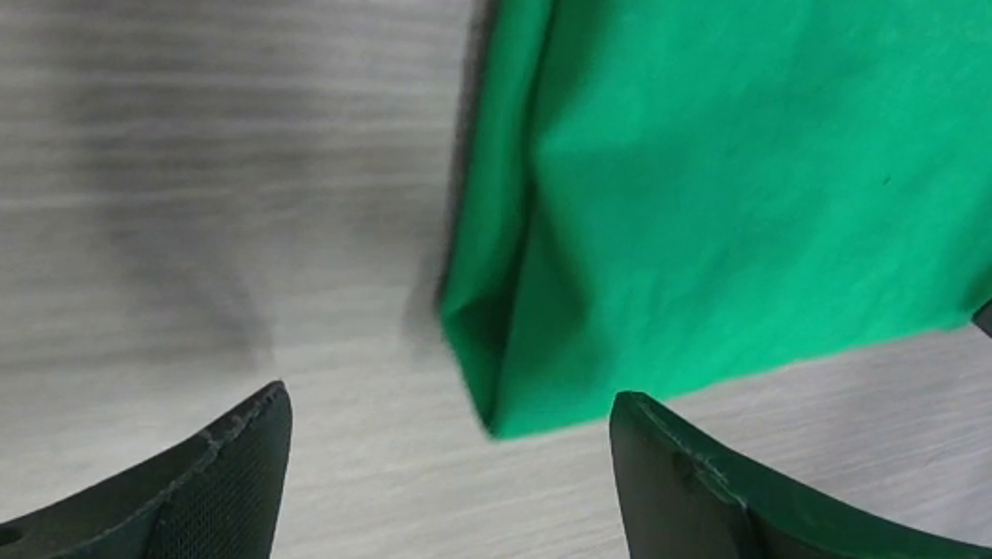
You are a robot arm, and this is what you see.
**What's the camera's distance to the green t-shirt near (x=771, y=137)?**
166 millimetres

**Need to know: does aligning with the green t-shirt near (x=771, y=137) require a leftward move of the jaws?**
no

